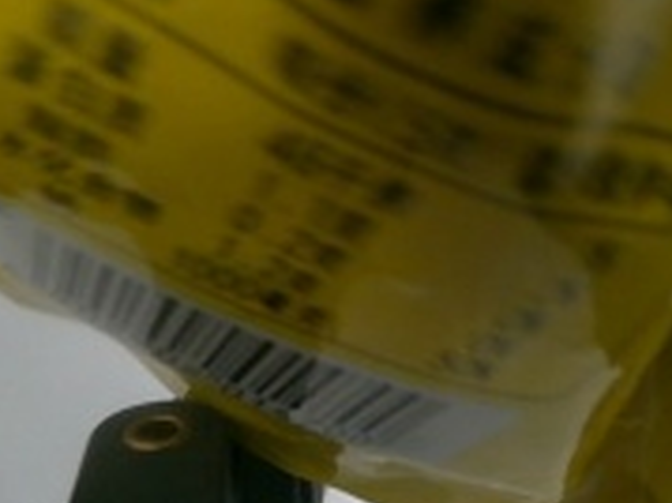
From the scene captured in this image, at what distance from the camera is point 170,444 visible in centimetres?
7.2

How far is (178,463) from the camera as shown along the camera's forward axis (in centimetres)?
6.9

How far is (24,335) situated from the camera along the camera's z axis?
198mm

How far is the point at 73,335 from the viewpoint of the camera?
198mm

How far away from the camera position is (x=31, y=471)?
0.175 metres

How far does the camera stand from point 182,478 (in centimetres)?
6.7
